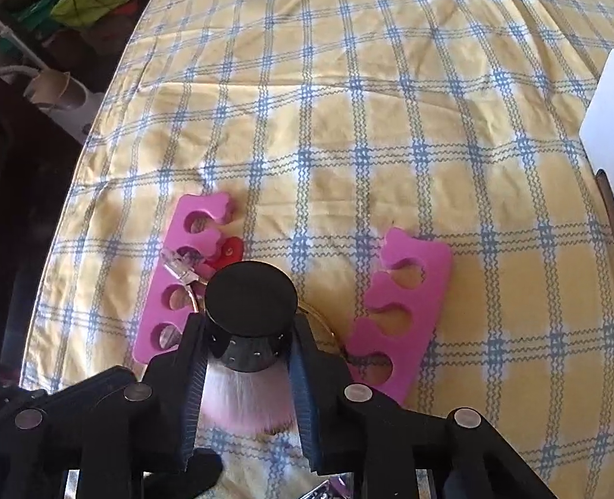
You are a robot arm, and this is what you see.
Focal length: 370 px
checking depth order, the yellow checked tablecloth at pixel [373, 101] or the pink-and-white makeup brush at pixel [250, 309] nearer the camera?
The pink-and-white makeup brush

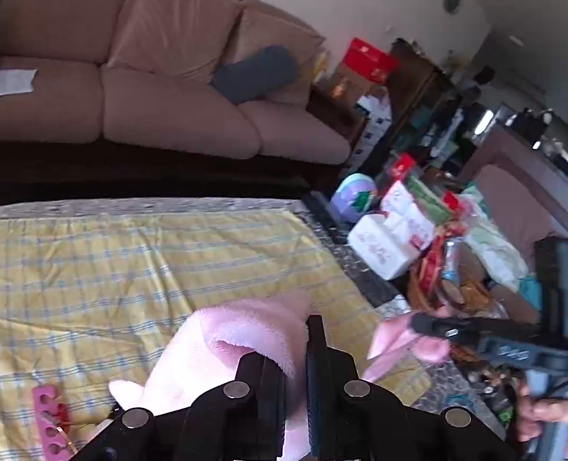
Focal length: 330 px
checking depth order, the yellow checked cloth at pixel [97, 274] or point [347, 296] nearer the camera?
The yellow checked cloth at pixel [97, 274]

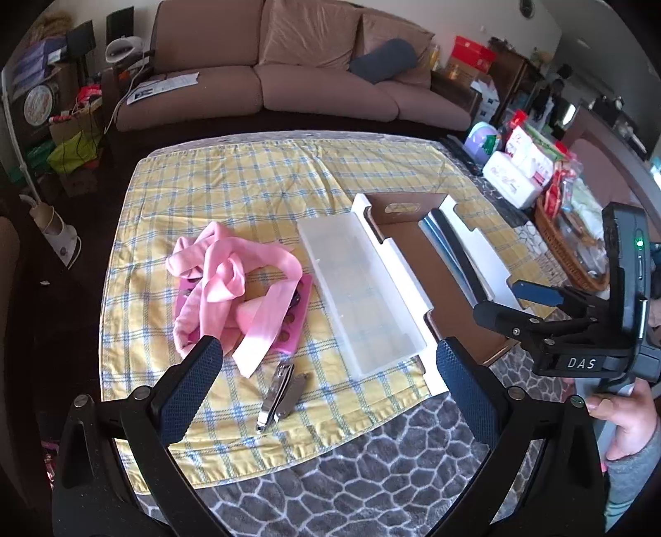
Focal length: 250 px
checking depth order, point [436, 255] or point [454, 468] nearer the camera?
Point [454, 468]

